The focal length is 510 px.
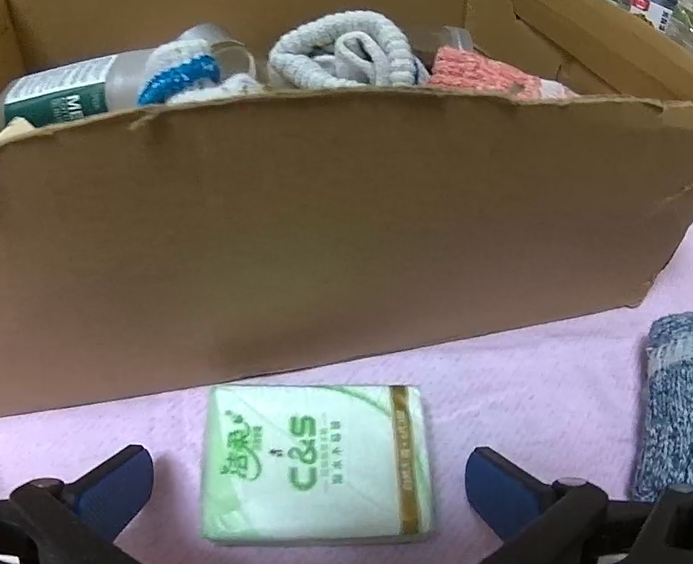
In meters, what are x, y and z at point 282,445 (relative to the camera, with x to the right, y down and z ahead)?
(-0.017, 0.044, 0.134)

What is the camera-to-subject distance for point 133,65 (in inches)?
7.95

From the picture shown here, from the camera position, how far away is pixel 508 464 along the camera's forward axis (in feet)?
0.39

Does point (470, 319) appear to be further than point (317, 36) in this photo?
No

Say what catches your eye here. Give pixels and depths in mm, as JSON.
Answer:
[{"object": "pink knit", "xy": [483, 70], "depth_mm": 197}, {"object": "green-and-white tissue pack", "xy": [317, 462], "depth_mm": 132}, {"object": "bottle", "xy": [63, 96], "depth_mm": 193}, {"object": "cardboard box", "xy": [248, 252], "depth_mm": 119}]

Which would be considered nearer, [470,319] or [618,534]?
[618,534]

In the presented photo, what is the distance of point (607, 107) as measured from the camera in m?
0.11

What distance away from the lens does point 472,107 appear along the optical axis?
101 millimetres

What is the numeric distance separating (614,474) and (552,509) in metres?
0.09

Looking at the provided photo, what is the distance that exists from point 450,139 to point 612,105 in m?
0.04

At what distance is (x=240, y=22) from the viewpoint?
0.887 feet

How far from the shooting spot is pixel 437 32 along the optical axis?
10.58 inches

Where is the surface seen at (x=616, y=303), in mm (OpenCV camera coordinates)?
(113, 7, 194)

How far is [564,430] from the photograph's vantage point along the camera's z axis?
0.528ft

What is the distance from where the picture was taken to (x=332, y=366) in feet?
0.57

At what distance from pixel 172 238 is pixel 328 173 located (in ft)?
0.12

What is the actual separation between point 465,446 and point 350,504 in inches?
1.89

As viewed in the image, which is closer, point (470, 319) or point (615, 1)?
point (470, 319)
